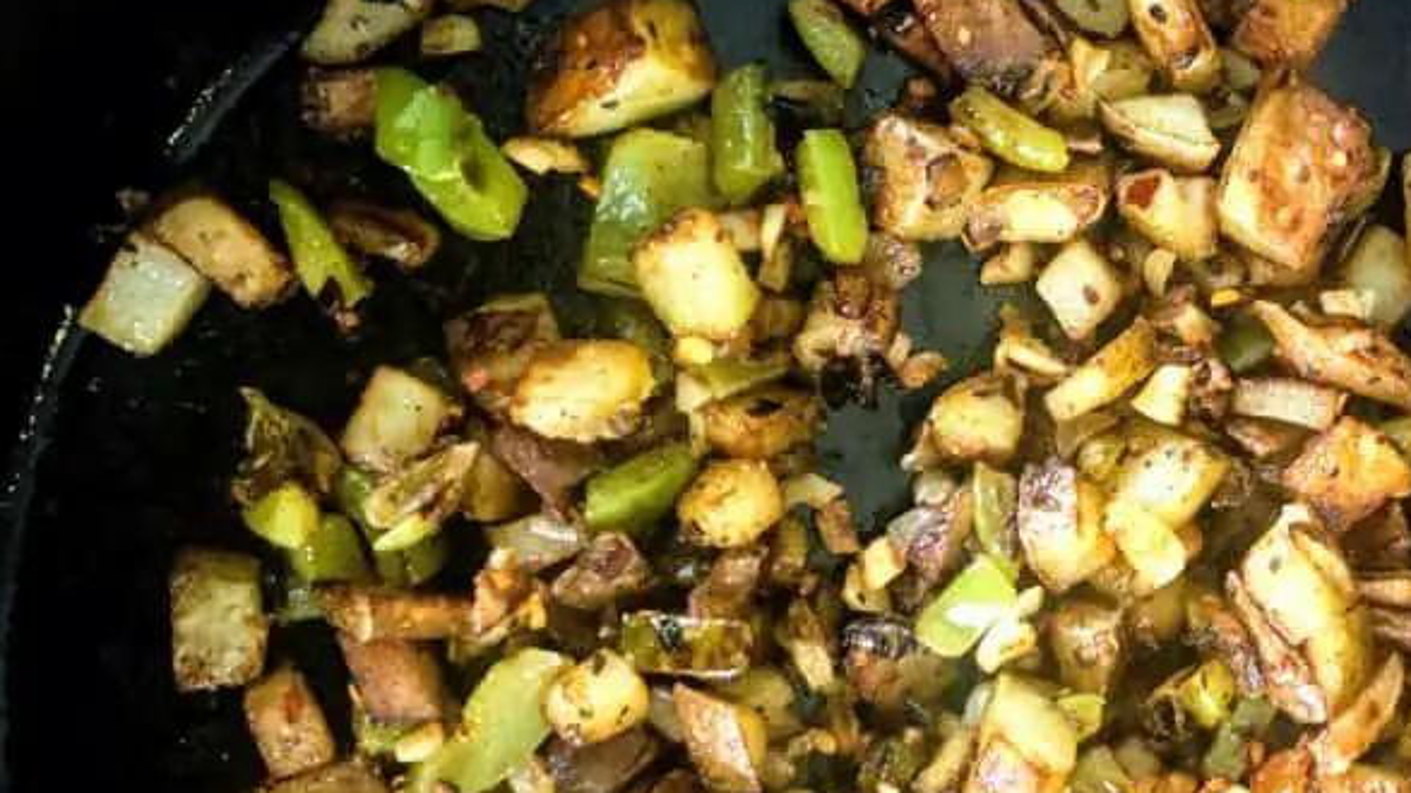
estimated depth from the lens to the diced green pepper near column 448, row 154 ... 42.6 centimeters
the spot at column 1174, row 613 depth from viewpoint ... 43.3 centimeters
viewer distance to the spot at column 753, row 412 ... 42.7 centimeters
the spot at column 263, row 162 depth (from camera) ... 44.5 centimeters
